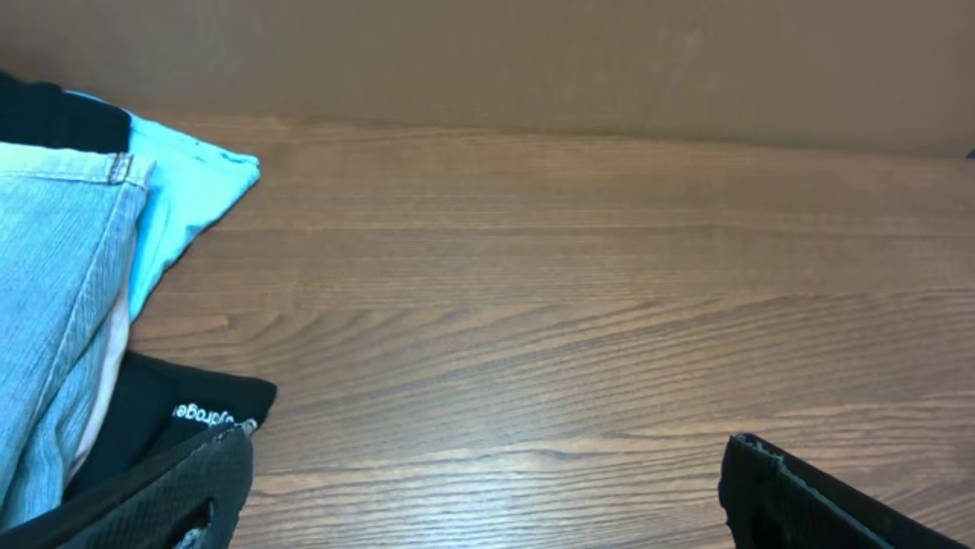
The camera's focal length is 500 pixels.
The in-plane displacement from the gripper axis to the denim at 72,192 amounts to 0.31 m to the left and 0.03 m down.
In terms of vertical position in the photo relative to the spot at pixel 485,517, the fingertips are further up.
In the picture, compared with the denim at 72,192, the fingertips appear lower.
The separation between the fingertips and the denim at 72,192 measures 0.41 m.
